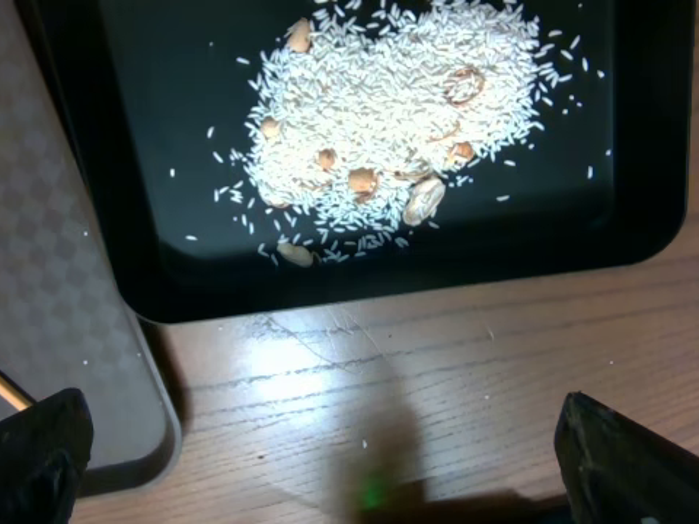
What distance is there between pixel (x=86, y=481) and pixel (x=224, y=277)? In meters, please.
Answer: ~0.183 m
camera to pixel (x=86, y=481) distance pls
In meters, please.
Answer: ~0.310 m
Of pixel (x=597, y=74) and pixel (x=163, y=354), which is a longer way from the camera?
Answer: pixel (x=163, y=354)
